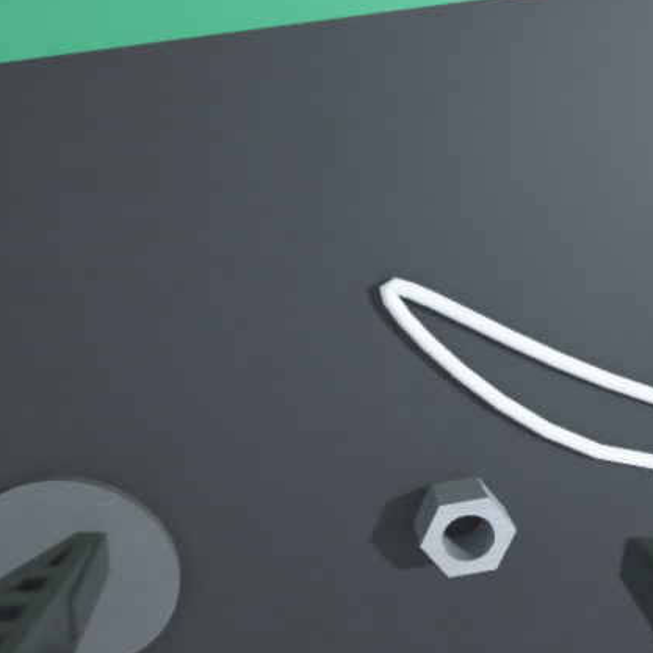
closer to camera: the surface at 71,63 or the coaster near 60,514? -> the surface at 71,63
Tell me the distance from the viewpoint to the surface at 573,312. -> ~26.8cm
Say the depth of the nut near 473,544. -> ~28.5cm
